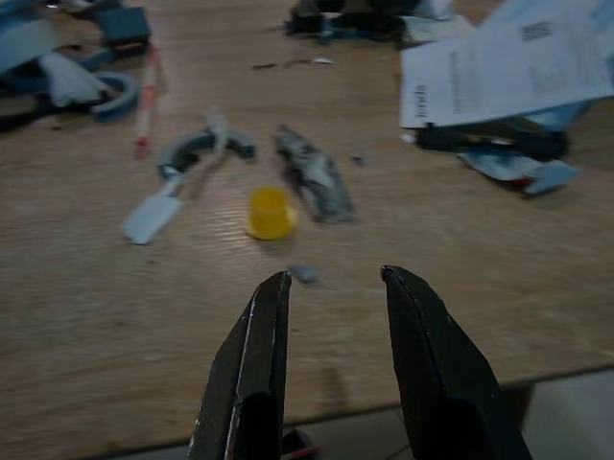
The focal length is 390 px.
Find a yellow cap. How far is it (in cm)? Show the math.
Location: (270, 212)
Endpoints: (272, 187), (272, 241)
Span in the image = 241 − 187 = 54 px
Actual span ≈ 3.0 cm
Distance = focal length × actual span / span in the image = 390 × 3.0 / 54 = 21.7 cm
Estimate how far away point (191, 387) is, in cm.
16.3
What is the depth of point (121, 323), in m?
0.18
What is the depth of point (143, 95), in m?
0.33
